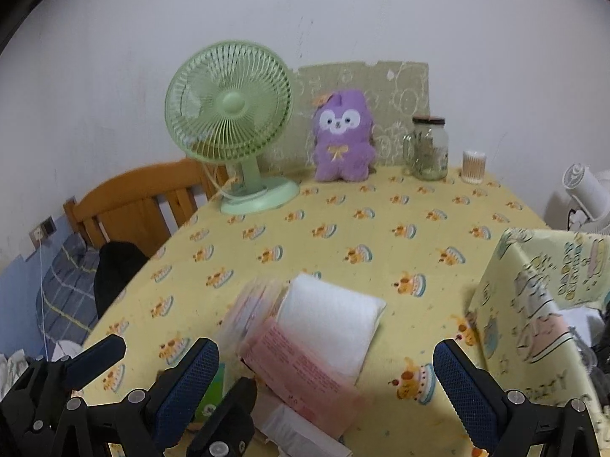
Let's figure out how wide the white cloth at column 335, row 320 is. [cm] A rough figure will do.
roughly 7 centimeters
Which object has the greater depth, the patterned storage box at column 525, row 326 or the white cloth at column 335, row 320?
The white cloth lies farther out.
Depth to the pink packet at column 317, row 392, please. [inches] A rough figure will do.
The depth is 6 inches.
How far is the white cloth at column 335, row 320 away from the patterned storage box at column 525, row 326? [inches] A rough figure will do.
Roughly 5 inches.
